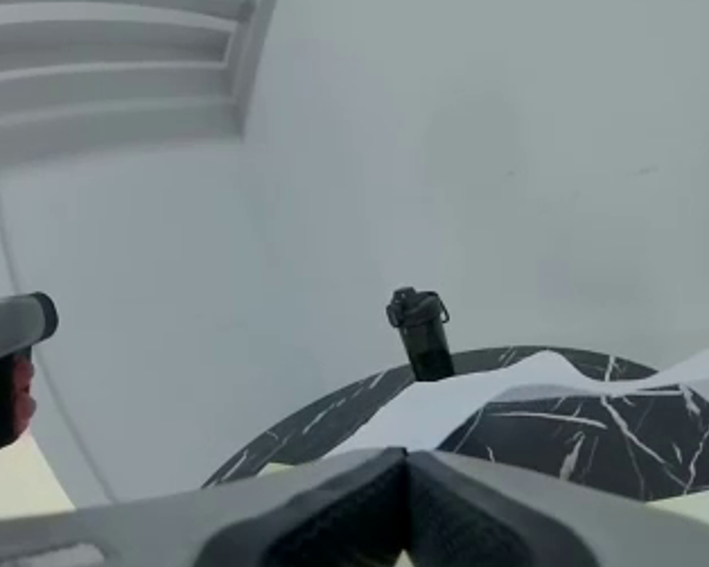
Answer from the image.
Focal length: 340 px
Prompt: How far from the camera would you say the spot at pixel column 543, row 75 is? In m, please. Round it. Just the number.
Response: 0.58

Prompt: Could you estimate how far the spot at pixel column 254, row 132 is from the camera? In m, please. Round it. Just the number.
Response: 1.35

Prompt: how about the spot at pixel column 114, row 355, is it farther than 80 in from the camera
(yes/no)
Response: no

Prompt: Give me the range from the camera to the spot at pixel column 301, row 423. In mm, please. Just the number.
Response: 693

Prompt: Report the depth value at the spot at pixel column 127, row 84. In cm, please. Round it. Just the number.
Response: 113

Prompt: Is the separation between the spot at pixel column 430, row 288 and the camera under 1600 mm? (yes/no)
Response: yes

